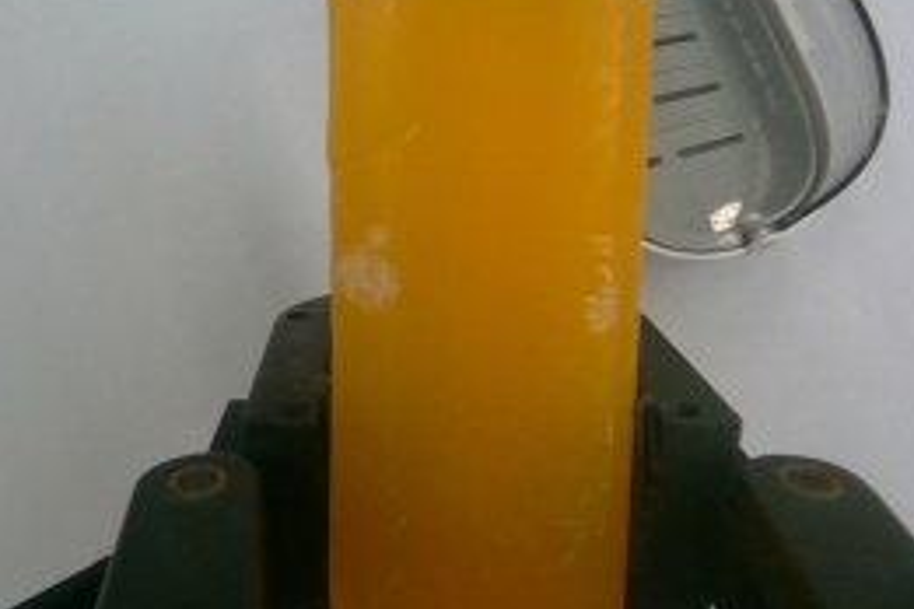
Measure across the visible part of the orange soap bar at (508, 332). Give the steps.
True size ≈ 3.0 cm
Endpoints: (334, 332), (635, 332)
Apparent size = 635 − 334 = 301 px
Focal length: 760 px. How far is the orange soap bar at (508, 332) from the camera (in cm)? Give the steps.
Depth = focal length × true size ÷ apparent size = 760 × 3.0 ÷ 301 = 7.6 cm
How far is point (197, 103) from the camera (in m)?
0.236
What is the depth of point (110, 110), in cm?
23.5
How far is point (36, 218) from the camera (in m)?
0.229
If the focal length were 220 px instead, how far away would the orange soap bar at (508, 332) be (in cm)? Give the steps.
Depth = focal length × true size ÷ apparent size = 220 × 3.0 ÷ 301 = 2.2 cm
